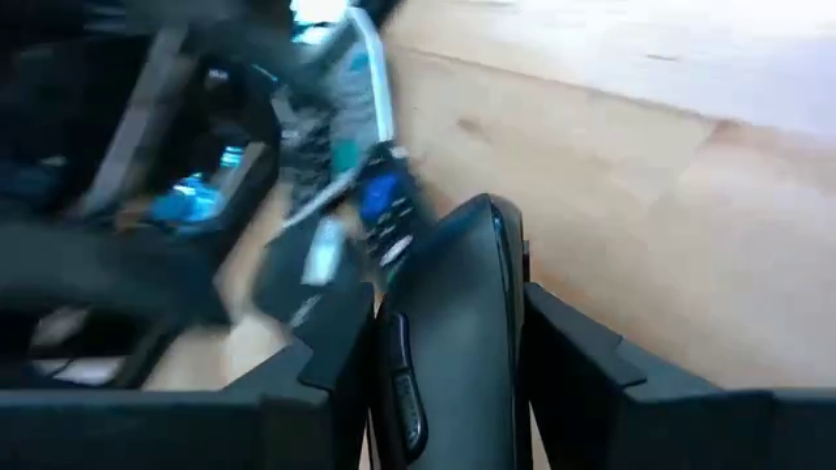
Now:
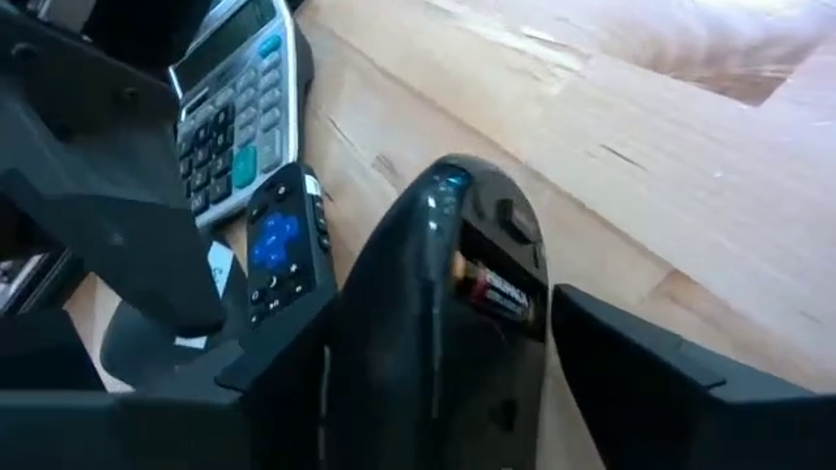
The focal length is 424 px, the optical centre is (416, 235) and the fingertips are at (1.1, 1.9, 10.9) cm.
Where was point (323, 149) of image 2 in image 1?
[411, 128]
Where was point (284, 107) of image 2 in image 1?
[374, 101]
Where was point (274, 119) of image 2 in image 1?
[368, 114]
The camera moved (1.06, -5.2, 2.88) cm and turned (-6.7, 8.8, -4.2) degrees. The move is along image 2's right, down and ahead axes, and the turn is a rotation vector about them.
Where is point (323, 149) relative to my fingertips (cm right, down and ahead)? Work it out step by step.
In image 1: (411, 128)
Lens distortion: small
With the camera's turn undone = (411, 128) rotated by (6.7, -8.8, 4.2) degrees = (354, 69)
Shift in y = 69 - 149 = -80 px
Pixels from centre = 69 - 235 = -166 px
Depth = (focal length · move down - pixels from centre · move ahead) / shift = (424 · (-5.2) - (-166) · 2.88) / (-80) = (-2204.8 - (-478.08)) / (-80) = -1726.72 / (-80) = 21.6 cm
Right of the camera = (x - centre x) · depth / focal length = (323 - 416) · 21.6 / 424 = -4.7 cm
Down from the camera = (y - centre y) · depth / focal length = (149 - 235) · 21.6 / 424 = -4.4 cm
From the fingertips = (right, down, depth) - fingertips = (-4.7, -4.4, 21.6) - (1.1, 1.9, 10.9) = (-5.8, -6.3, 10.7) cm
If I closed now, would that point be between the fingertips? no
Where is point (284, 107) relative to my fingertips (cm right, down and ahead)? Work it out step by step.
In image 1: (374, 101)
Lens distortion: small
With the camera's turn undone = (374, 101) rotated by (6.7, -8.8, 4.2) degrees = (316, 34)
Shift in y = 34 - 107 = -73 px
Pixels from centre = 34 - 235 = -201 px
Depth = (focal length · move down - pixels from centre · move ahead) / shift = (424 · (-5.2) - (-201) · 2.88) / (-73) = (-2204.8 - (-578.88)) / (-73) = -1625.92 / (-73) = 22.3 cm
Right of the camera = (x - centre x) · depth / focal length = (284 - 416) · 22.3 / 424 = -6.9 cm
Down from the camera = (y - centre y) · depth / focal length = (107 - 235) · 22.3 / 424 = -6.7 cm
From the fingertips = (right, down, depth) - fingertips = (-6.9, -6.7, 22.3) - (1.1, 1.9, 10.9) = (-8.0, -8.6, 11.4) cm
If I closed now, would that point be between the fingertips? no
